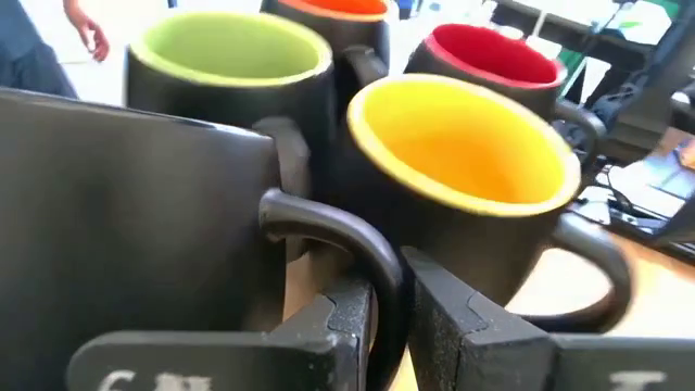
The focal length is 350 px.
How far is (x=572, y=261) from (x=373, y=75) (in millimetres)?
412

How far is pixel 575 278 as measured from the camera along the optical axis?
0.441m

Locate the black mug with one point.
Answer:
(131, 227)

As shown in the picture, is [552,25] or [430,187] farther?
[552,25]

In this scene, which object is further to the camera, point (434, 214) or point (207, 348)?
point (434, 214)

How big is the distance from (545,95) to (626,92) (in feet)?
1.104

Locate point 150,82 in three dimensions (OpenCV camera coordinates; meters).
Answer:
(-0.077, -0.045, 0.135)

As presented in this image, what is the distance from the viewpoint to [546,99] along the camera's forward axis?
196 millimetres

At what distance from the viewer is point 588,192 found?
0.534m

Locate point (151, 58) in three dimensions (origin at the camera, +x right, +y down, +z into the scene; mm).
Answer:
(-77, -55, 136)

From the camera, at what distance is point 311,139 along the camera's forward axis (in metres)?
0.155

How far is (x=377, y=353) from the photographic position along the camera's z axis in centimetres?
8.8

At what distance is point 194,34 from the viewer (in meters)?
0.174

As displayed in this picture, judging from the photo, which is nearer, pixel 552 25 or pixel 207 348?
pixel 207 348

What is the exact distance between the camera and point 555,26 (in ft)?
2.781

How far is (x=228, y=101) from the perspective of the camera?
0.436ft

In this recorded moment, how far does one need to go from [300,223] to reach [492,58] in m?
0.222

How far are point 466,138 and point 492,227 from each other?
0.072 m
